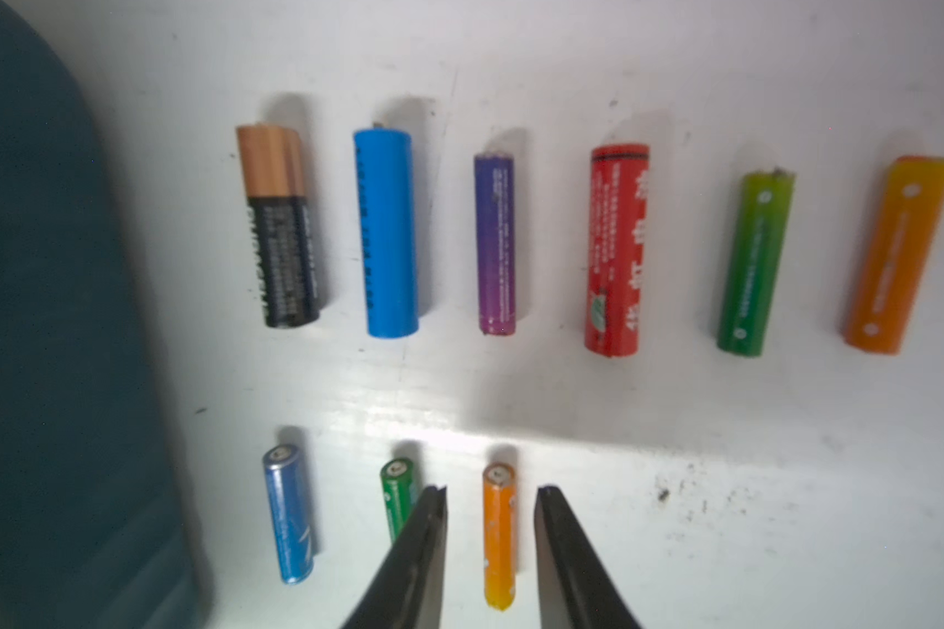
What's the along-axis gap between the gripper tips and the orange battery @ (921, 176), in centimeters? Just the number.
2.4
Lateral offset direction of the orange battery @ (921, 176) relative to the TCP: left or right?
right
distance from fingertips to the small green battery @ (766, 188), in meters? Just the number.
0.099
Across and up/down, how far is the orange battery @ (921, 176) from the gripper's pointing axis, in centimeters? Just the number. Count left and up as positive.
[-9.8, 7.3]
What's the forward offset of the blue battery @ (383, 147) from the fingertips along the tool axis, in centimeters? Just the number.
2.9
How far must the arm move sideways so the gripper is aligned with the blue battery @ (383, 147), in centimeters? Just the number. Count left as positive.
2.4
